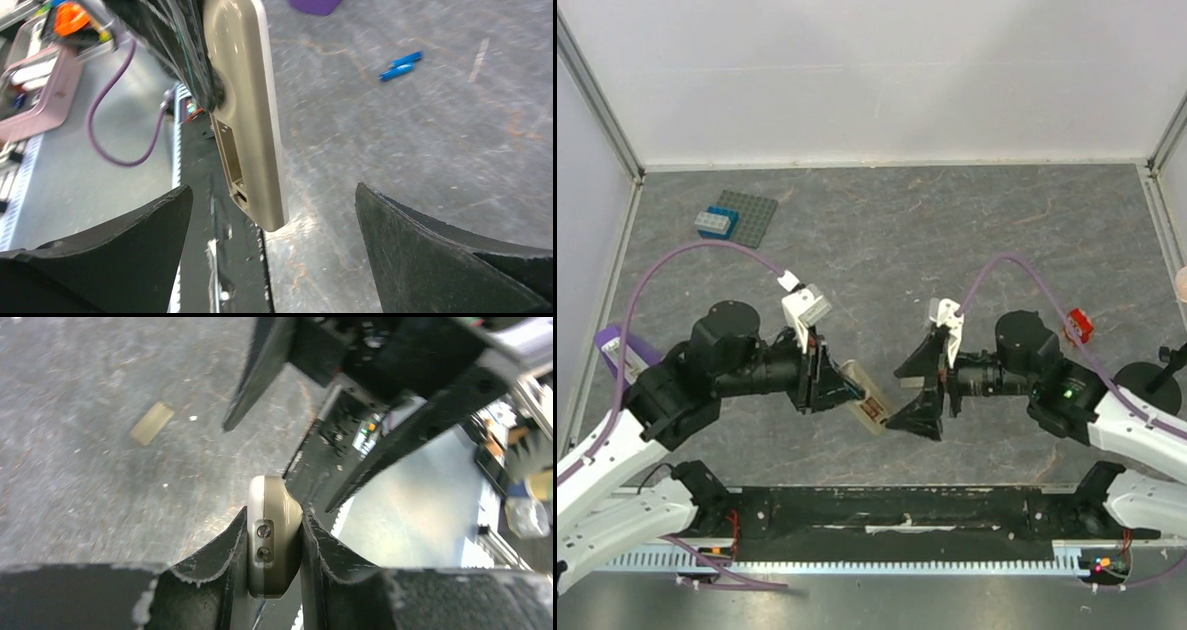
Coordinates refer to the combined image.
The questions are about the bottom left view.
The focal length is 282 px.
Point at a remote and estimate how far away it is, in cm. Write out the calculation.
Pixel: (274, 542)
Edges: (274, 476), (274, 598)
Apparent span = 598 − 476 = 122 px
Real span ≈ 4.5 cm
Distance from the camera = focal length × real span ÷ apparent span = 282 × 4.5 ÷ 122 = 10.4 cm
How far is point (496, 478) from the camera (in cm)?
76.7
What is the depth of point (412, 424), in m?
0.155
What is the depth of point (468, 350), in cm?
13.5
